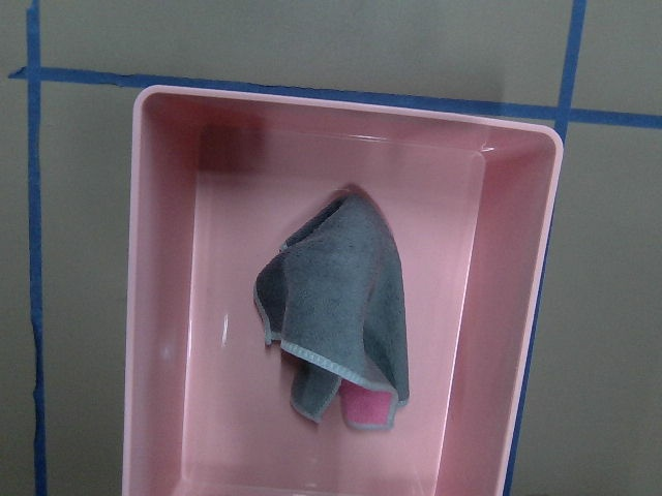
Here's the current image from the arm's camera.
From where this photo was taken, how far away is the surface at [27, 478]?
~41.5 centimetres.

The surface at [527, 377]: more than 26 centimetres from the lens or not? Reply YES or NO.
YES.

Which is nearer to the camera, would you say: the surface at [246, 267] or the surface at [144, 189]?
The surface at [144, 189].

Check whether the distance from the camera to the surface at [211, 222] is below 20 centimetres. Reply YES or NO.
NO.

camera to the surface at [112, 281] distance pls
~38.7 centimetres.

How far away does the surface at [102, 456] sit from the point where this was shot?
~41.2 centimetres.

